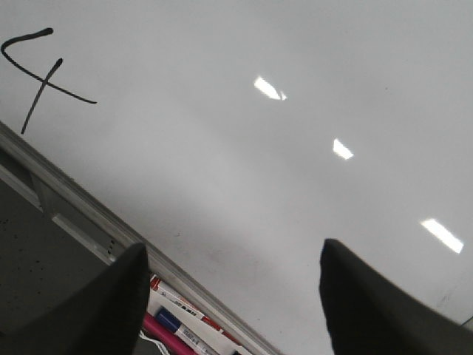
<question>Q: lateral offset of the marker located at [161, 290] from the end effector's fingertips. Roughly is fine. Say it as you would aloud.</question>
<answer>left ten centimetres</answer>
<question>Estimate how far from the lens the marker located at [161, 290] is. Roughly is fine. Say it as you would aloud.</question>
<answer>forty-seven centimetres</answer>
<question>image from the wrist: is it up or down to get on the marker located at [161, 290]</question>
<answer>down</answer>
